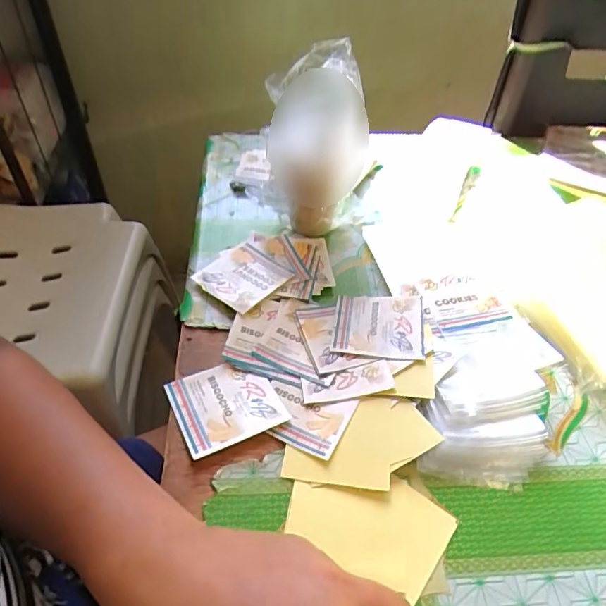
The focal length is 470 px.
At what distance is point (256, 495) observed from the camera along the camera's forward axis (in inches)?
12.13

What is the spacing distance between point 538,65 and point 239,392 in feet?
1.94

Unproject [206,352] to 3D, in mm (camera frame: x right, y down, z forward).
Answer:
(-78, 40, 383)

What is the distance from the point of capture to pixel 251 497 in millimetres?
307

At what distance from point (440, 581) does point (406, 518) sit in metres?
0.04

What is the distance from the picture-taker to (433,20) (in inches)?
31.35

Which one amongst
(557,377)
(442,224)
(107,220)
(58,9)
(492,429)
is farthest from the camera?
(58,9)

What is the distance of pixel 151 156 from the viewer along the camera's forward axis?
3.592 ft

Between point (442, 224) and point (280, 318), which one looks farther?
point (442, 224)

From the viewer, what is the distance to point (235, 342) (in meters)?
0.39

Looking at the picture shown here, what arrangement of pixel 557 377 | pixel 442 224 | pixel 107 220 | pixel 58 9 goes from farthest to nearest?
1. pixel 58 9
2. pixel 107 220
3. pixel 442 224
4. pixel 557 377

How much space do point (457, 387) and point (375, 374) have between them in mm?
62

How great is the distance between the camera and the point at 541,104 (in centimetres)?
66.9

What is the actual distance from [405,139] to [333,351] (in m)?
0.37

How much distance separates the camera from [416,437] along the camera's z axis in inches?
13.08

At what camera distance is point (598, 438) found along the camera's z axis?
355 millimetres

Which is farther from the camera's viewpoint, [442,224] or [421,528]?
[442,224]

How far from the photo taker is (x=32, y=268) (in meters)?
0.64

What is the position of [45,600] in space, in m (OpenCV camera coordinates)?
(-0.151, 0.175, 0.277)

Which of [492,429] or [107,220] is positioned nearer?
[492,429]

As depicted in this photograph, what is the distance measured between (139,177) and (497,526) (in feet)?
3.71

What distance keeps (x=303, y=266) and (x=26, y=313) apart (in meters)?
0.36

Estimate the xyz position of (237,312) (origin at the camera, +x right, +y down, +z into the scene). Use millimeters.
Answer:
(-57, 8, 407)
